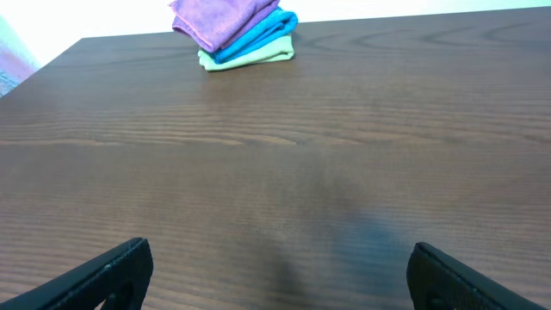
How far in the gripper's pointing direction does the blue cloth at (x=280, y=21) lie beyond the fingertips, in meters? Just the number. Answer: 0.420
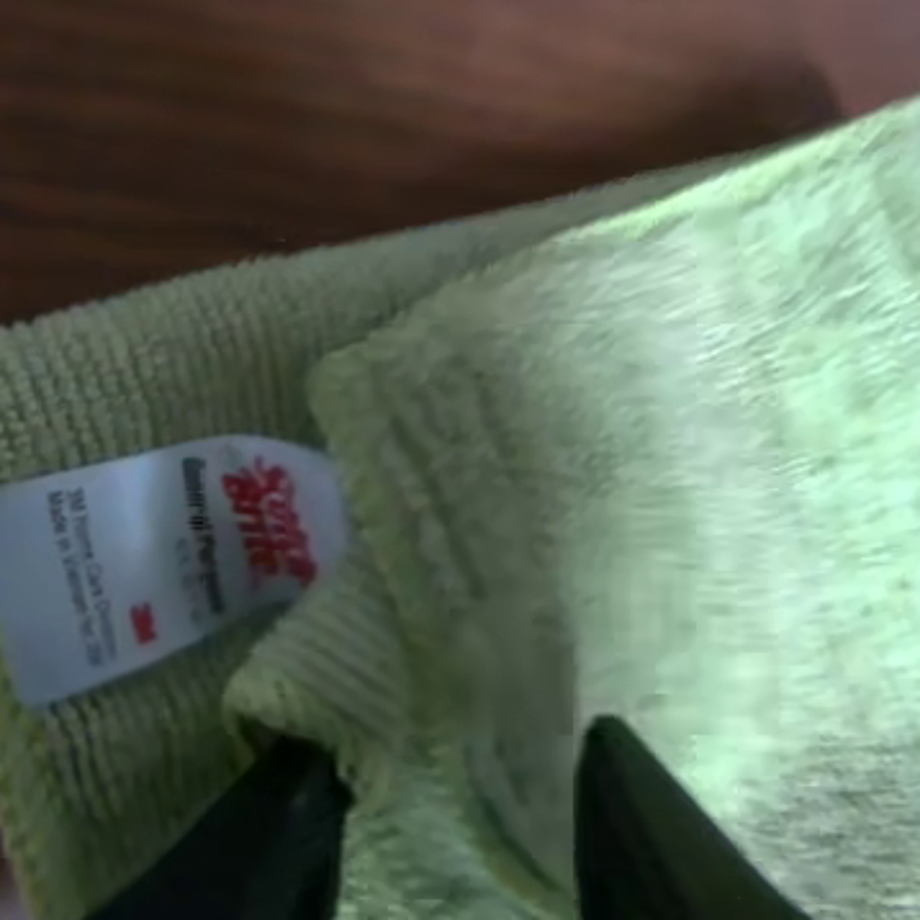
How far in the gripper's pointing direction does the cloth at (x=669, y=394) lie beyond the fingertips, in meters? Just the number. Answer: 0.034
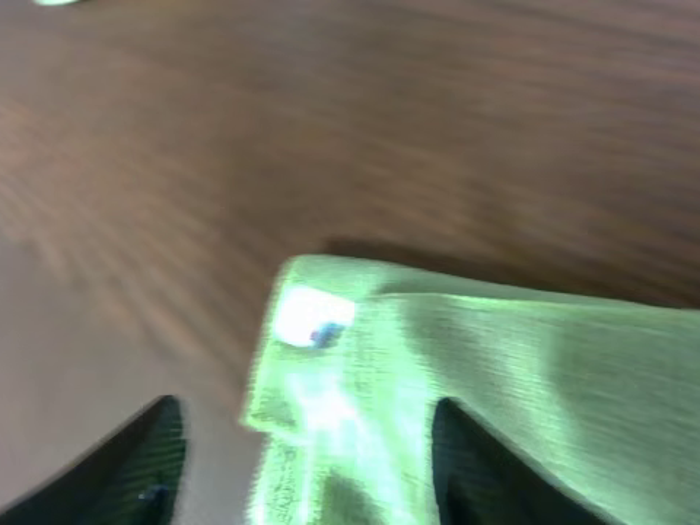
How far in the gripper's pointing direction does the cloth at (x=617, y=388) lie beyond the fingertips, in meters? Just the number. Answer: 0.025
